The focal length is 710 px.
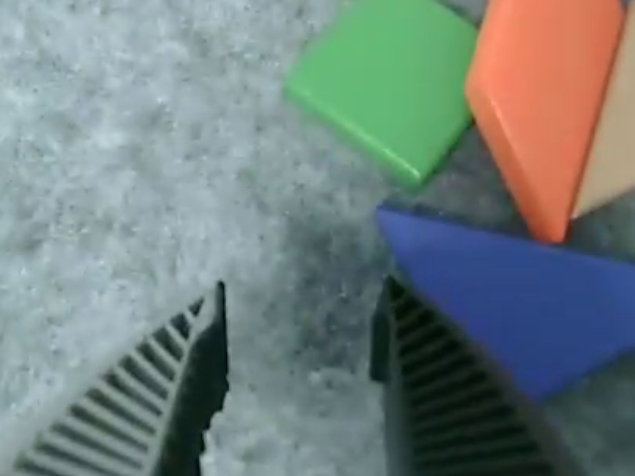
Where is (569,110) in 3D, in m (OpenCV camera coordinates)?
(0.044, -0.022, 0.127)

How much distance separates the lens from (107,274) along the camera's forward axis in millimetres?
150

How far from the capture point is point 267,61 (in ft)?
0.491

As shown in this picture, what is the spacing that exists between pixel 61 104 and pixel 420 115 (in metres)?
0.081

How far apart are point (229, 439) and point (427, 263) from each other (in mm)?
53

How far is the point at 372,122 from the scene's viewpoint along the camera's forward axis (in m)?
0.131

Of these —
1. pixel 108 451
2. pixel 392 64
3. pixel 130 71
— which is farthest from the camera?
pixel 130 71

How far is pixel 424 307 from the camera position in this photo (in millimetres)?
119

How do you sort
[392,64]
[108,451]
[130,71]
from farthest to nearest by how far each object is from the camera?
1. [130,71]
2. [392,64]
3. [108,451]

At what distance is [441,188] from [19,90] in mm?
98

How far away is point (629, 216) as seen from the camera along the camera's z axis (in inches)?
5.30

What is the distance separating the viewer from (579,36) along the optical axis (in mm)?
128

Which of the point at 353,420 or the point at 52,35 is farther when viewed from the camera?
the point at 52,35

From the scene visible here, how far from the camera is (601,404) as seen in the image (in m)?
0.132

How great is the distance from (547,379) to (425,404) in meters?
0.033

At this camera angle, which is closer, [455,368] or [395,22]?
[455,368]

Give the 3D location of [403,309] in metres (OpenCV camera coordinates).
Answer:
(0.014, 0.012, 0.122)

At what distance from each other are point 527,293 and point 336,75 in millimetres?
52

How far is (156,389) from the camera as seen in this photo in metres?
0.101

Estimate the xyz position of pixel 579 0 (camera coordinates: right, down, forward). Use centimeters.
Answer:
(4.6, -4.2, 12.8)

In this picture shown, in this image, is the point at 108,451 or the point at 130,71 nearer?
the point at 108,451

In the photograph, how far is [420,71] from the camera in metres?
0.132

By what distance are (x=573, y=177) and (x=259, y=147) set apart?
0.061 meters
